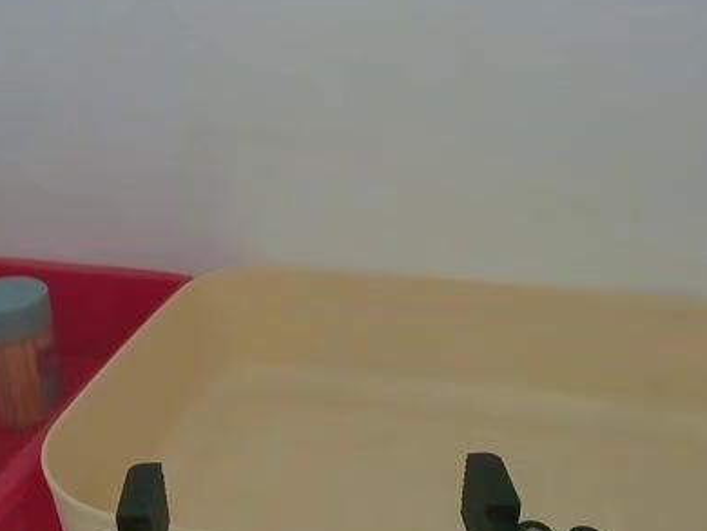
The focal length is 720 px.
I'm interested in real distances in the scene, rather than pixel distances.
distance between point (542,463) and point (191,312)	222 millimetres
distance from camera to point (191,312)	428 millimetres
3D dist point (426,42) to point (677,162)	155 millimetres
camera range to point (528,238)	446 millimetres
